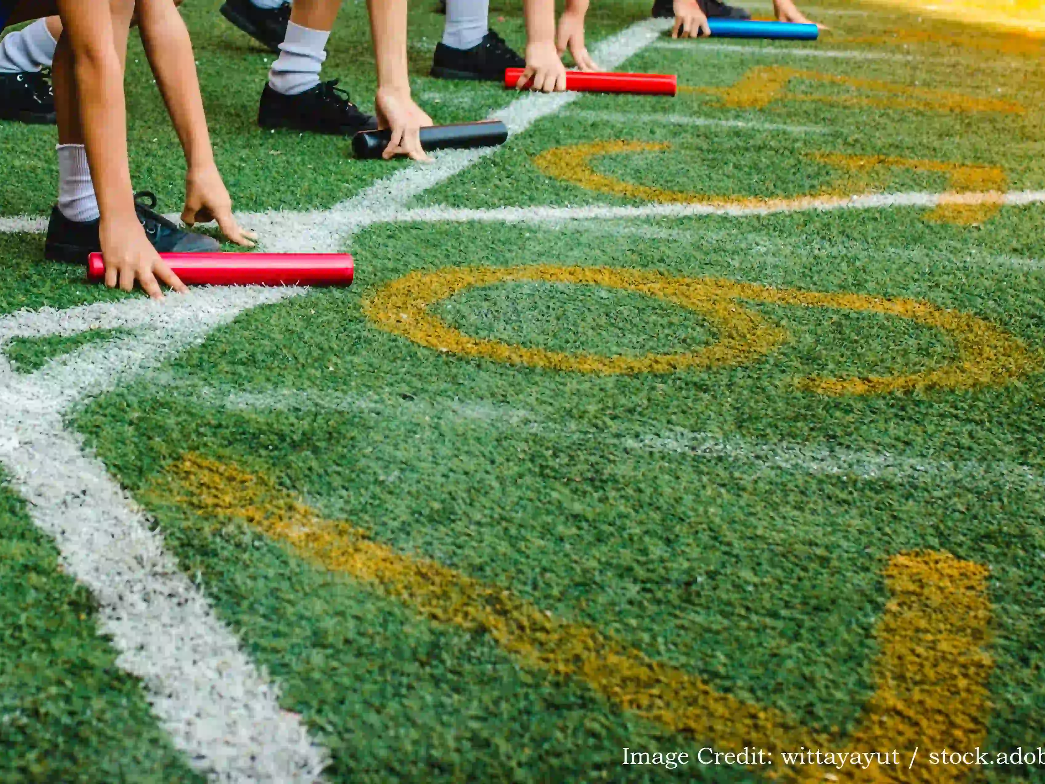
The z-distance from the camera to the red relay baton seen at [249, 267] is 7.3 feet.
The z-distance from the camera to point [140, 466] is 5.7 feet.
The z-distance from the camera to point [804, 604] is 5.1 feet.
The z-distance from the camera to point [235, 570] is 5.2 feet.
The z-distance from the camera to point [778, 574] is 5.2 feet.
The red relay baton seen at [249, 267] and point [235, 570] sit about 2.3 feet from each other.
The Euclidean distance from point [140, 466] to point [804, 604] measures 1.9 feet.
